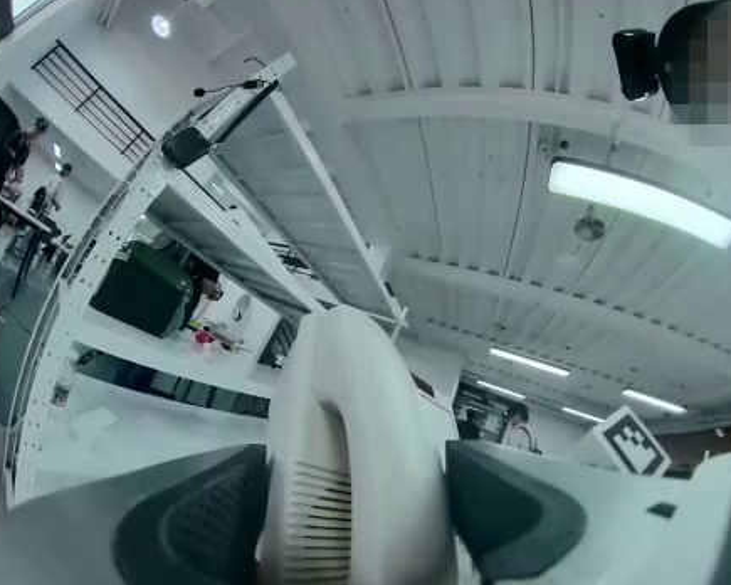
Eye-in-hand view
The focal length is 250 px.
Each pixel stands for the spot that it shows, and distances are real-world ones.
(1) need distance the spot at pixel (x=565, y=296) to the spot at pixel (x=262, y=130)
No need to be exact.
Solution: around 301 cm
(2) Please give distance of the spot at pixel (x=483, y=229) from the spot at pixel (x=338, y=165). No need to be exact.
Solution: around 140 cm
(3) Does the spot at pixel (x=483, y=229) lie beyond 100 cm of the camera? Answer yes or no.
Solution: yes
